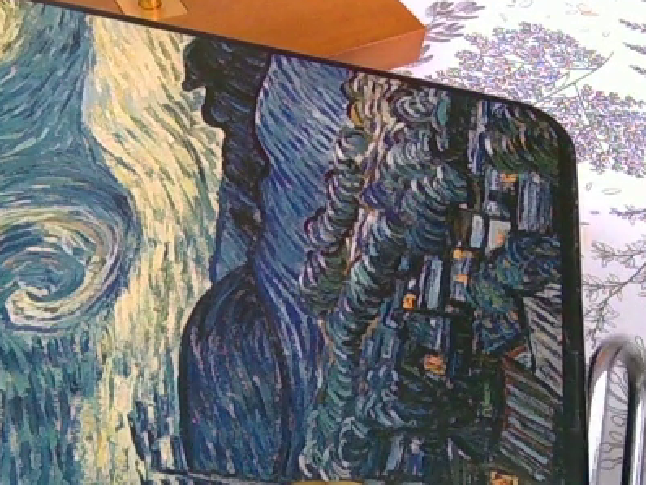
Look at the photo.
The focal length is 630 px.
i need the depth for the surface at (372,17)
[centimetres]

About 28.6 centimetres from the camera.

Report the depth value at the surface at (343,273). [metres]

0.124 metres or so.

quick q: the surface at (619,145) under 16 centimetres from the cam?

nope

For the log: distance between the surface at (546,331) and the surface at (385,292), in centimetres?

About 3.2 centimetres.

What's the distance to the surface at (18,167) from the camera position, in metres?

It's about 0.130 metres away.

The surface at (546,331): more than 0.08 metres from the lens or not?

yep

